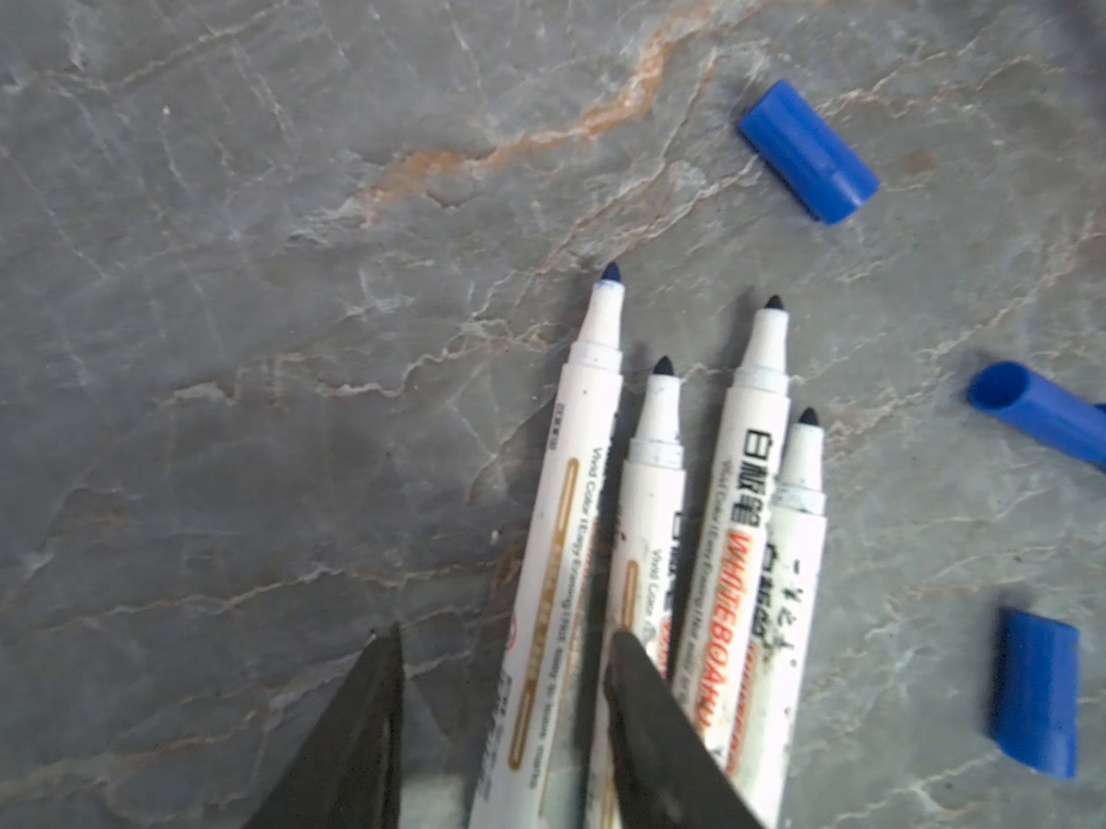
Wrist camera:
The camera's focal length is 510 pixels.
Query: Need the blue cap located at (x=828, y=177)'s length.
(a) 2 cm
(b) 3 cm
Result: b
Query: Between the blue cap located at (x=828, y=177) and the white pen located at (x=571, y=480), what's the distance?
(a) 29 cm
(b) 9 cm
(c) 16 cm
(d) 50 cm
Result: b
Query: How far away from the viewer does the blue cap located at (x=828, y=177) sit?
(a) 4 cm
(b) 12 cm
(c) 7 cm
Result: b
